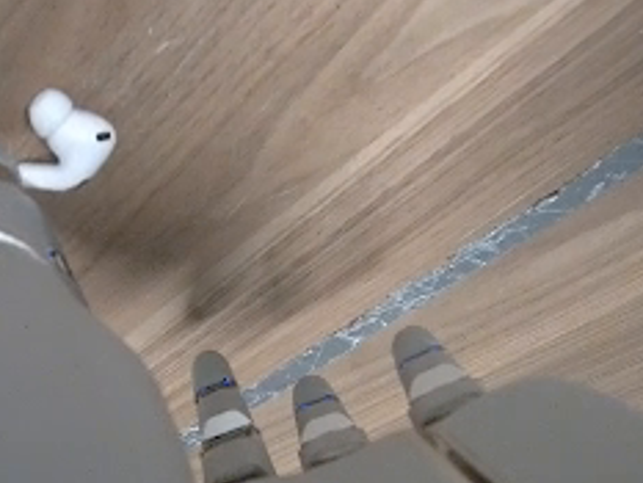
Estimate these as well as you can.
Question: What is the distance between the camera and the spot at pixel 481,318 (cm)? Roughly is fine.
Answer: 30 cm.

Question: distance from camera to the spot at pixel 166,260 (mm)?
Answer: 214 mm.

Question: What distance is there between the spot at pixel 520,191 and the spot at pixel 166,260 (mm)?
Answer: 128 mm.

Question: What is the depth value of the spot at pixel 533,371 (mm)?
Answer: 359 mm.

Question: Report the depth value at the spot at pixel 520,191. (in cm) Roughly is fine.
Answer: 25 cm.

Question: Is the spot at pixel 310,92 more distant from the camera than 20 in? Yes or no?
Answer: No.

